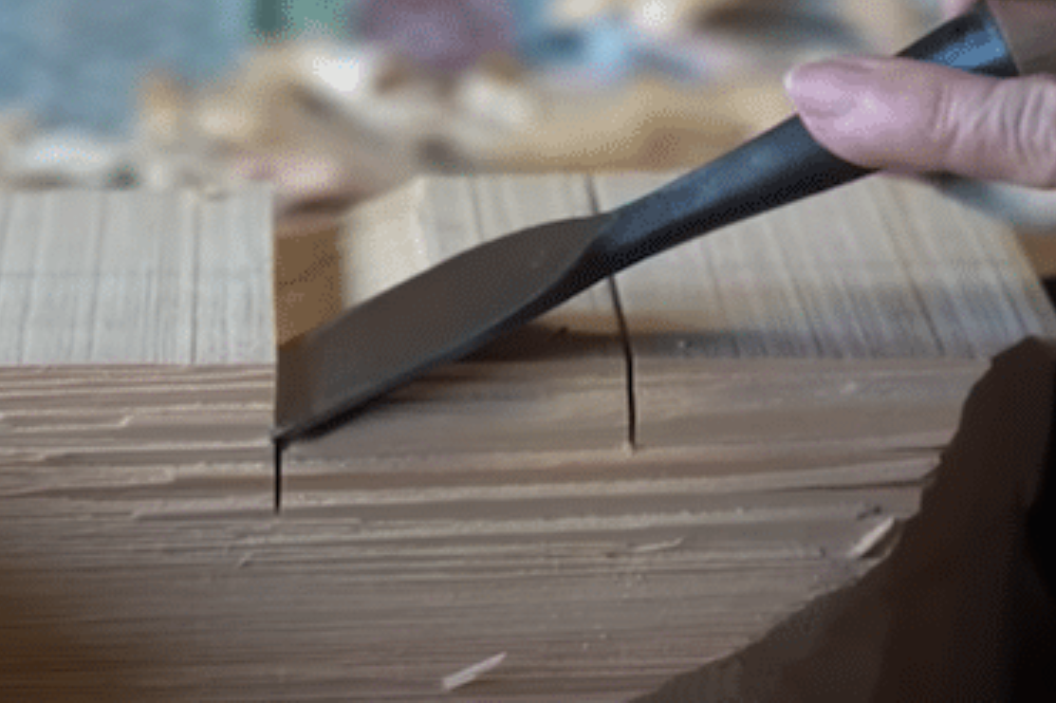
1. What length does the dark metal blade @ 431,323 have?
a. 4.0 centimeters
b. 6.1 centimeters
b. 6.1 centimeters
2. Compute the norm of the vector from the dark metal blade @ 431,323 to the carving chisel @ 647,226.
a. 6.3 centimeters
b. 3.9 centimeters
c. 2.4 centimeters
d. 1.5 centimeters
b. 3.9 centimeters
